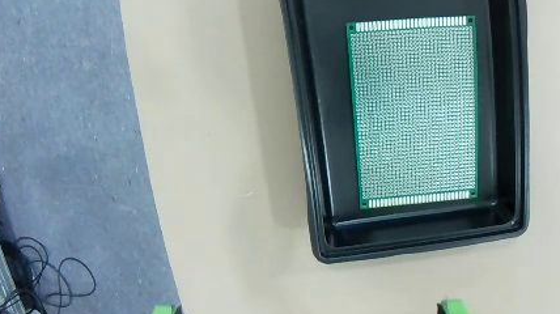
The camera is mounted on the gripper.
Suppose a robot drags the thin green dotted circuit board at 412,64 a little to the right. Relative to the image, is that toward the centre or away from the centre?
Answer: away from the centre
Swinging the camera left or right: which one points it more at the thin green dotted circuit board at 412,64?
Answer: right
